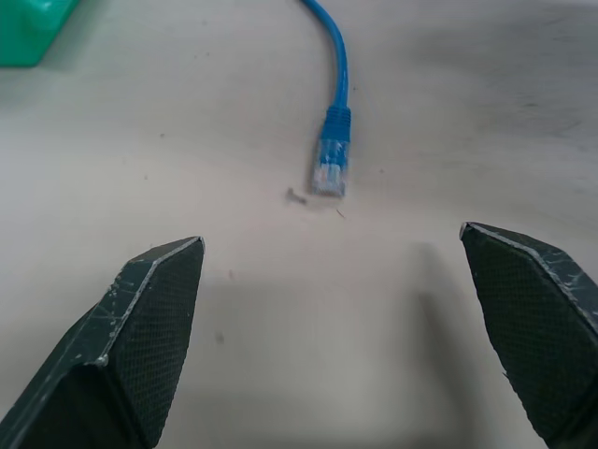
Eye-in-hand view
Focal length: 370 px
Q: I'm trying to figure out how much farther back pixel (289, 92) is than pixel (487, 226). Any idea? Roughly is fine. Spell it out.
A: six centimetres
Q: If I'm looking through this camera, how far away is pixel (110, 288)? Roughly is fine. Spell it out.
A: seven centimetres
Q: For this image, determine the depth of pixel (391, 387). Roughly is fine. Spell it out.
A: nine centimetres
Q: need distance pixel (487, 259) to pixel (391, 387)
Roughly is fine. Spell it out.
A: four centimetres
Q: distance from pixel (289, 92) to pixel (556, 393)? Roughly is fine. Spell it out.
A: thirteen centimetres
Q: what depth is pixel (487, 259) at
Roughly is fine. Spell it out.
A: nine centimetres
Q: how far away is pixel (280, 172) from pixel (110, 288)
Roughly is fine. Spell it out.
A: eight centimetres
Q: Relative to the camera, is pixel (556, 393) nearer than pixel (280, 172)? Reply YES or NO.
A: YES
